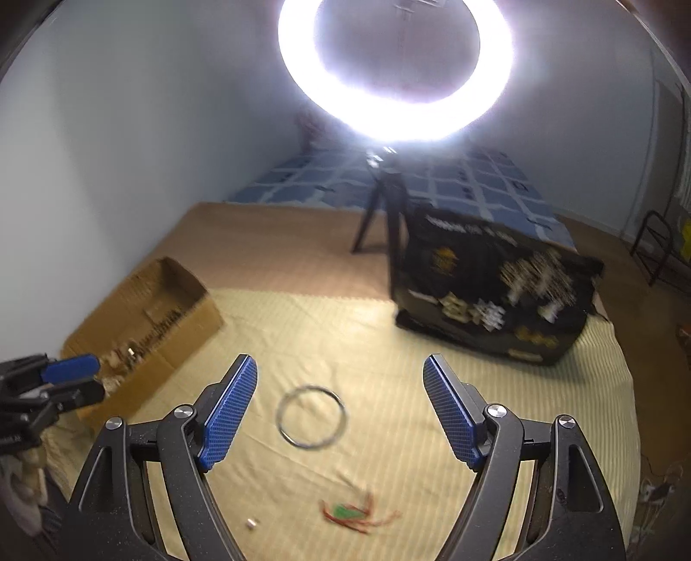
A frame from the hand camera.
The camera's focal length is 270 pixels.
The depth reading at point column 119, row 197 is 40 cm.
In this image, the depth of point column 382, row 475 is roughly 20 cm.
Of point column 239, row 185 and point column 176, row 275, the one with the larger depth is point column 239, row 185.
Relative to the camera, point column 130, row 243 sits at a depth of 46 cm.
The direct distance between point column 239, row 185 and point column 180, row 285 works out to 52 cm.
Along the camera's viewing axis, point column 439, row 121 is 25 cm out.
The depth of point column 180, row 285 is 39 cm.
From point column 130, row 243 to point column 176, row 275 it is 23 cm.
